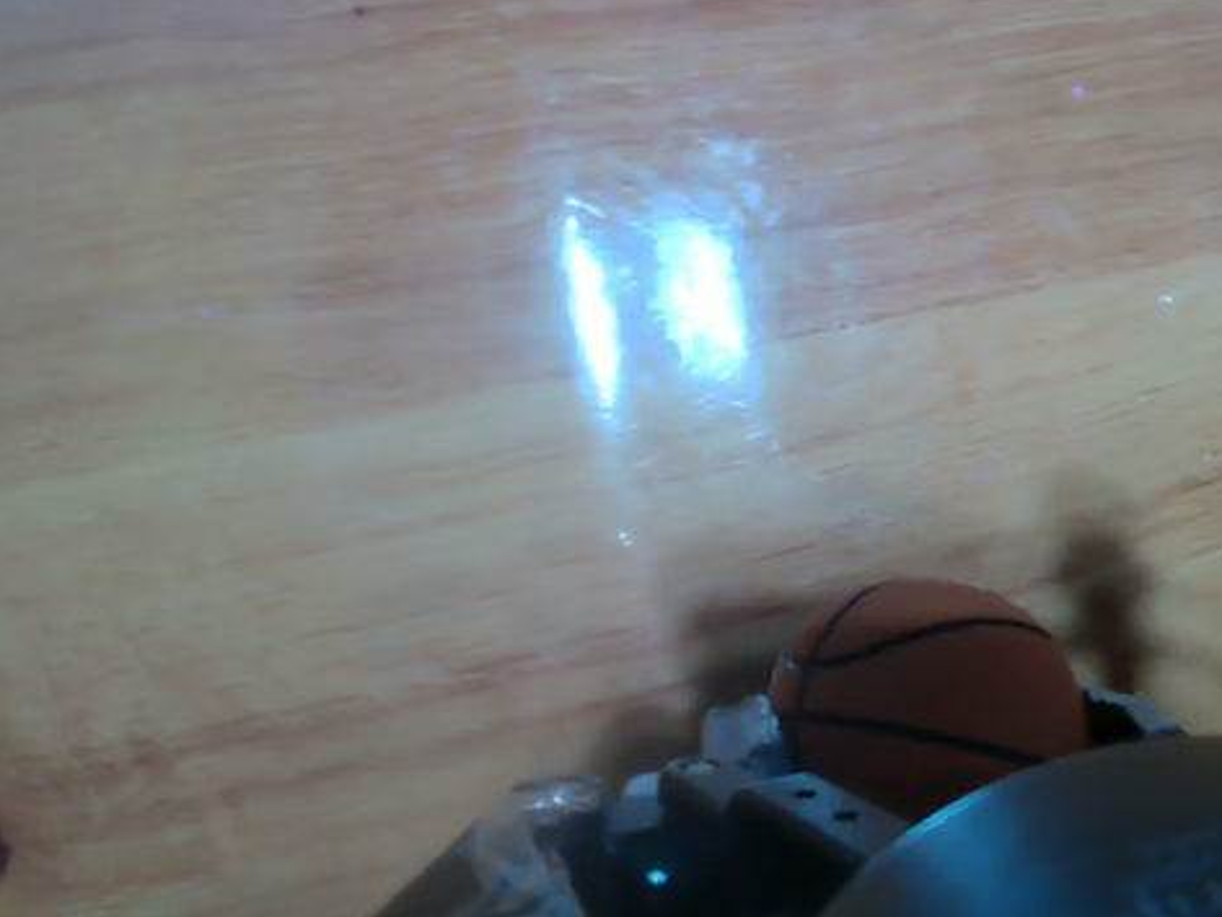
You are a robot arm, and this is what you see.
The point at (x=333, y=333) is 0.0 cm above the table.
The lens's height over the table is 36.5 cm.
